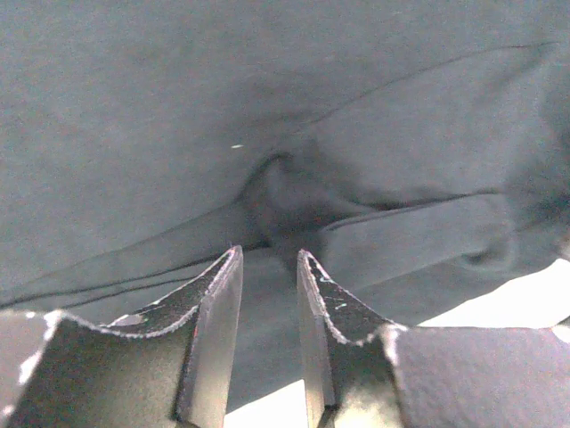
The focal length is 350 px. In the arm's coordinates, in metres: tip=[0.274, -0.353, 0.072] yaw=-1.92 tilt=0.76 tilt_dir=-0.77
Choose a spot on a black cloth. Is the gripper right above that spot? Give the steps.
Black cloth: pixel (155, 118)
Spot straight below the gripper: (238, 228)
Gap right in the picture: about -0.042 m
Gap up in the picture: about 0.060 m
Picture right, in the arm's axes = (cos(yaw), sin(yaw)) = (cos(-1.92), sin(-1.92)) = (-0.342, -0.940)
Picture up, in the arm's axes = (-sin(yaw), cos(yaw)) = (0.940, -0.342)
Move = gap right * picture right + gap up * picture up = -0.042 * (-0.342, -0.940) + 0.060 * (0.940, -0.342) = (0.071, 0.019) m
Target = tip + move = (0.274, -0.353) + (0.071, 0.019) = (0.345, -0.334) m
Length of the move = sqrt(0.071^2 + 0.019^2) = 0.073 m
Lined up (within 0.02 m)? 0.073 >= 0.02, so no
